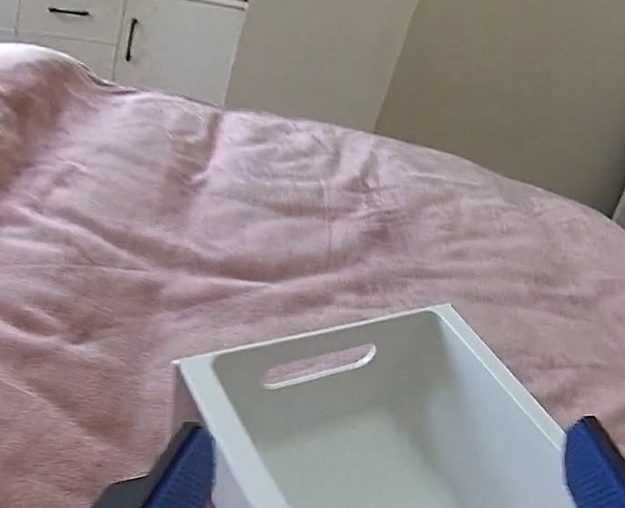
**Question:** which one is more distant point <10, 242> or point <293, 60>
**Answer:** Probably point <293, 60>.

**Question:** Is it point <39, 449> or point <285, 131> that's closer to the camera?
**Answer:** Point <39, 449> is closest.

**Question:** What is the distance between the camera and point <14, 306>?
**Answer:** Roughly 35.2 centimeters.

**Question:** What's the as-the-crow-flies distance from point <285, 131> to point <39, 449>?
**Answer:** It's about 61.3 centimeters.

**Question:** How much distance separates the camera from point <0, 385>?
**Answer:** The depth is 29.8 centimeters.

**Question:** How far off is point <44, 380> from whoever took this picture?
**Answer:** The depth is 31.8 centimeters.

